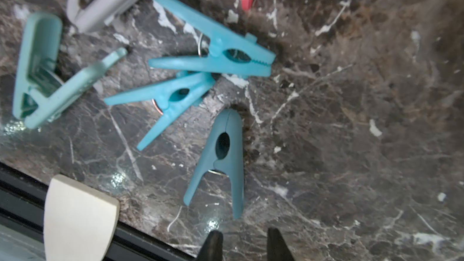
Could you tell me the side and height adjustment to line the gripper up with the teal clothespin near column 221, row 155?
=> left 0.5 inches / up 1.2 inches
How far must the end effector move forward until its tips are level with the teal clothespin near column 221, row 155?
=> 0.9 inches
